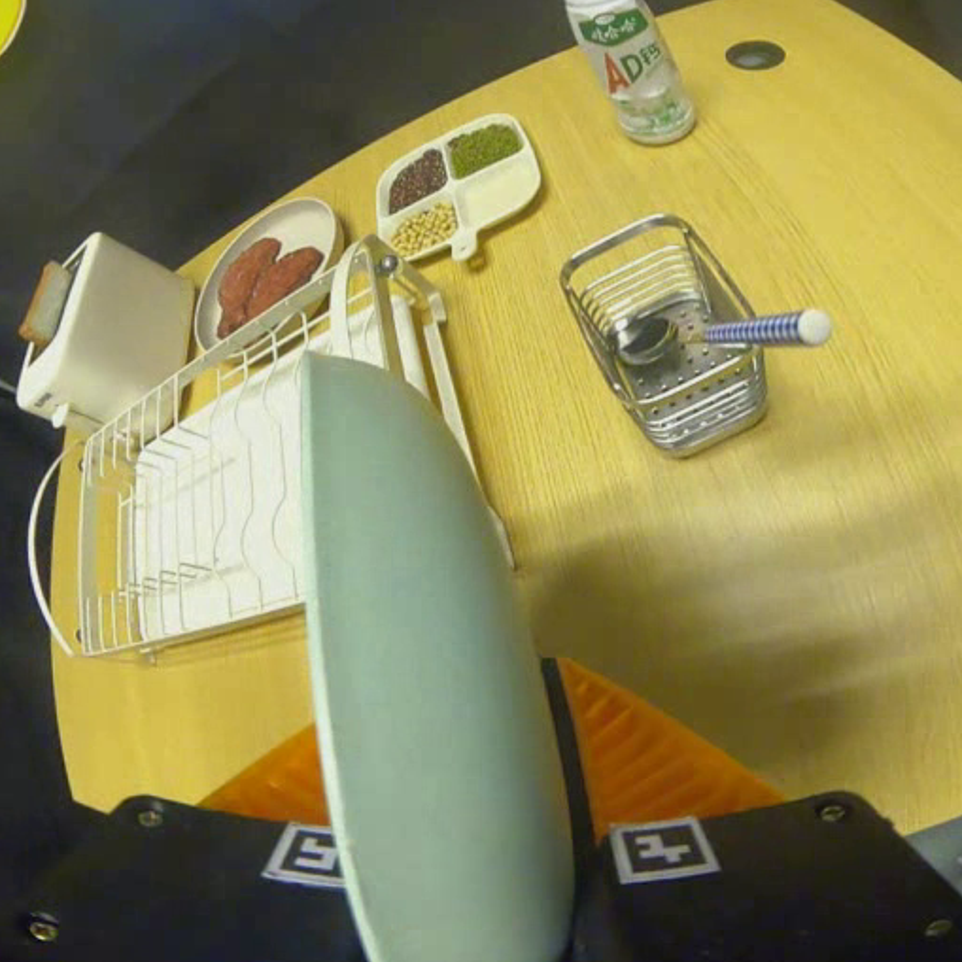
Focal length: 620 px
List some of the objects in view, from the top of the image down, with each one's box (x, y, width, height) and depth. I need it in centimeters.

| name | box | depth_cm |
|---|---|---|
| white divided plate | [376, 113, 166, 148] | 47.7 |
| white divided plate | [193, 198, 149, 152] | 60.8 |
| metal wire basket | [559, 214, 208, 243] | 29.5 |
| white toaster | [15, 232, 182, 201] | 53.0 |
| white dish rack | [76, 236, 396, 425] | 51.2 |
| bread slice | [17, 261, 57, 85] | 48.7 |

